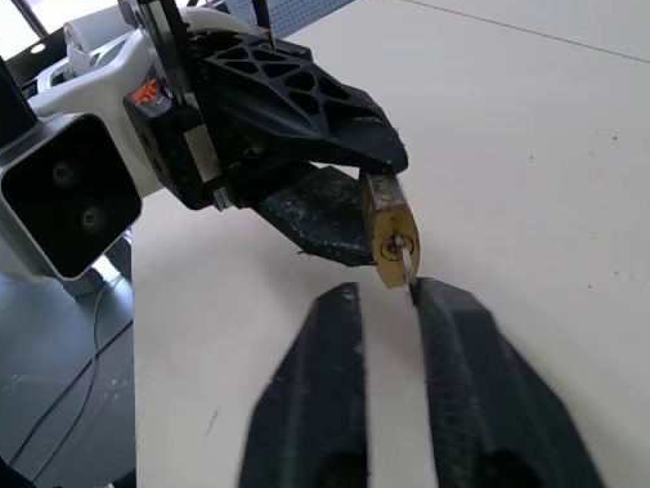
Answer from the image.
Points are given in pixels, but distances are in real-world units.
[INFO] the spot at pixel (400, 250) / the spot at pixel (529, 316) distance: 10.9 cm
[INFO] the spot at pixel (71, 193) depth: 15.1 cm
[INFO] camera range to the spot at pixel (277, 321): 27.4 cm
